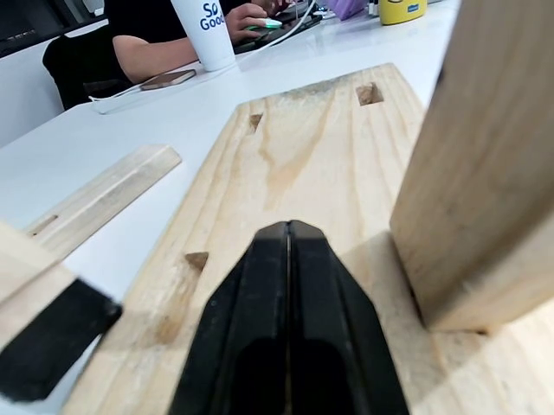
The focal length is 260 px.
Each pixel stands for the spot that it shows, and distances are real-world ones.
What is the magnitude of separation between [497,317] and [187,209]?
132 millimetres

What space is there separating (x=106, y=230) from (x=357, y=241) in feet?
0.562

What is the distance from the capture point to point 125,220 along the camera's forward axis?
0.603ft

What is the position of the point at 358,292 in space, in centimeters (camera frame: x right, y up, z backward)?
(2.1, -1.9, -6.9)

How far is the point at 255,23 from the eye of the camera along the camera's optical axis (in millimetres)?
573

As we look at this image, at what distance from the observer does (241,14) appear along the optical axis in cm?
56.9

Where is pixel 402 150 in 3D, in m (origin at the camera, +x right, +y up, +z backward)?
(0.061, 0.035, -0.130)

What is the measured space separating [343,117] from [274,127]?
0.048 m

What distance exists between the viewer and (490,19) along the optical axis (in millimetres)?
45

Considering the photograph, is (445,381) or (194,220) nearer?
(445,381)

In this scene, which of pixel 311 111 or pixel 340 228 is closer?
pixel 340 228

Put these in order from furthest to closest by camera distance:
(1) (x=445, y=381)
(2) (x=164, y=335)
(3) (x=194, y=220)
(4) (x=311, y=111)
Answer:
1. (4) (x=311, y=111)
2. (3) (x=194, y=220)
3. (2) (x=164, y=335)
4. (1) (x=445, y=381)

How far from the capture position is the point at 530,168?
4.1 centimetres

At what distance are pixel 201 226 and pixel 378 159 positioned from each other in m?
0.093

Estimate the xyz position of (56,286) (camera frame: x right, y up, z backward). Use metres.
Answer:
(-0.076, -0.023, -0.089)

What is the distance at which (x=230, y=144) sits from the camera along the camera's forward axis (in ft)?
0.611

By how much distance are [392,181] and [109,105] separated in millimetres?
614

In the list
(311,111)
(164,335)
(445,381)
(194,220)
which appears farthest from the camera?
(311,111)

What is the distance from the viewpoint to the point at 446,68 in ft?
0.197

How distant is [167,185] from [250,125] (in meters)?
0.080

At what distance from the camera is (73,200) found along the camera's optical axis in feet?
0.653

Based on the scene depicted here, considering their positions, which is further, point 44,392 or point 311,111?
point 311,111

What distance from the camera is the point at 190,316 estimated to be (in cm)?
9.4
